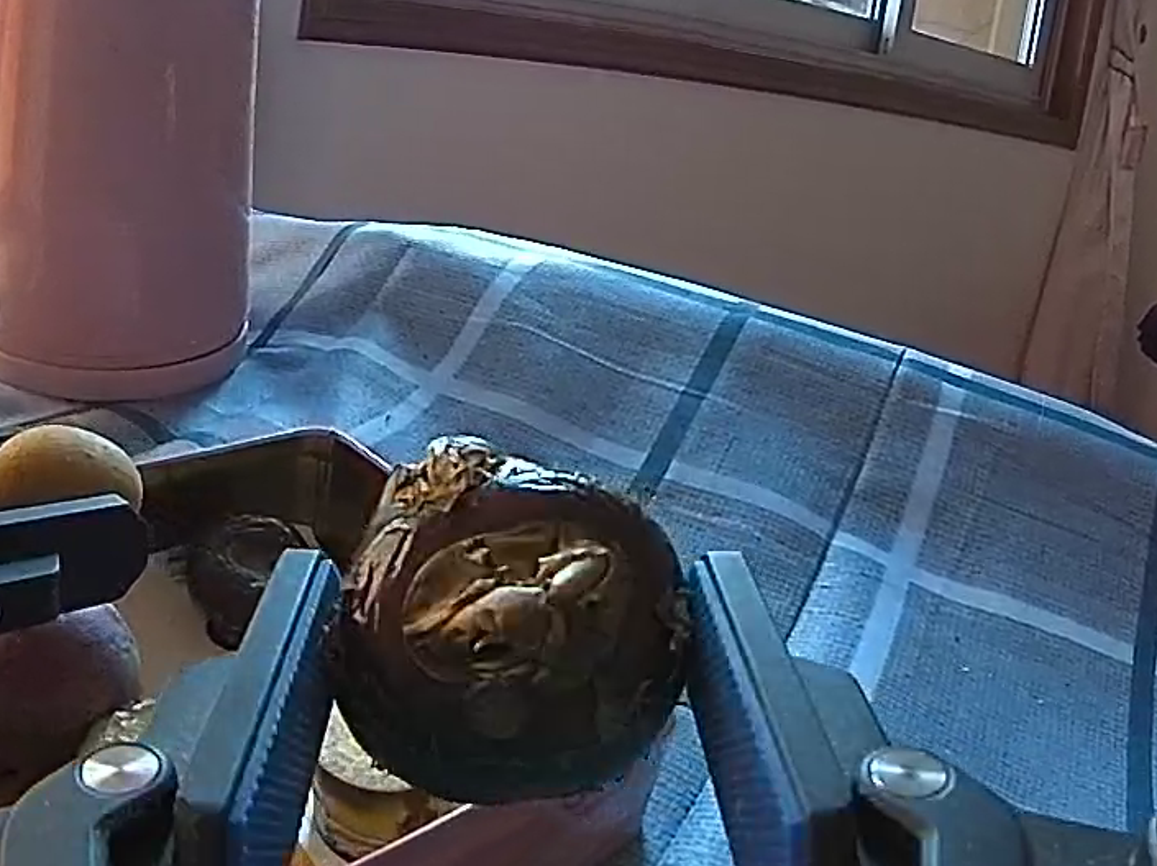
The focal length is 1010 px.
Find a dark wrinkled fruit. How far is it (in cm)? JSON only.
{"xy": [514, 625], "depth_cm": 10.1}
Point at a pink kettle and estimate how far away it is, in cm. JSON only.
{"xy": [96, 204], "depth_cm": 38.8}
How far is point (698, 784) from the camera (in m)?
0.24
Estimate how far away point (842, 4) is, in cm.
175.0
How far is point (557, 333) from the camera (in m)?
0.45
